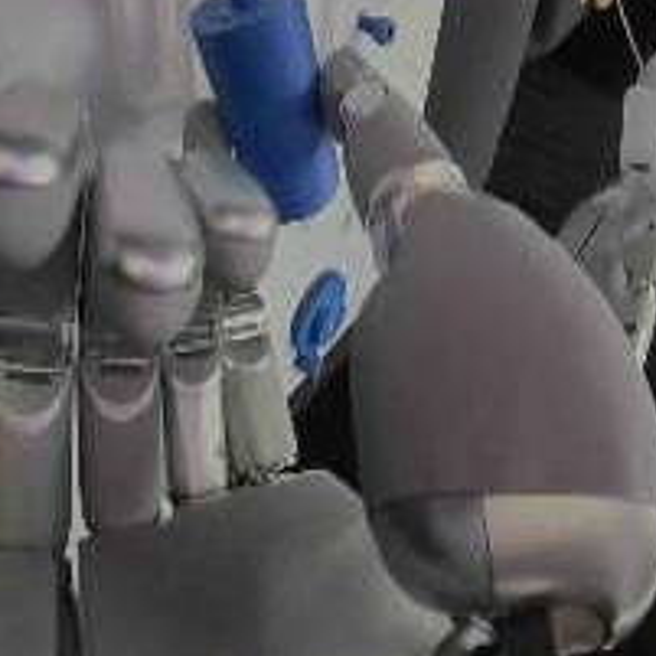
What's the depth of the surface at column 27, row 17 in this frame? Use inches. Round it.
roughly 4 inches
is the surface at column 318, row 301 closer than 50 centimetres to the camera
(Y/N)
Y
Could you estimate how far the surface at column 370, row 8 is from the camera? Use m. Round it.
roughly 0.21 metres
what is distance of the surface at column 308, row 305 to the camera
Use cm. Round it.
roughly 32 centimetres
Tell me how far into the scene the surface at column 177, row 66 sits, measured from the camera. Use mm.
roughly 139 millimetres
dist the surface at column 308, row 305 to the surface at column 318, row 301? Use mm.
roughly 8 millimetres
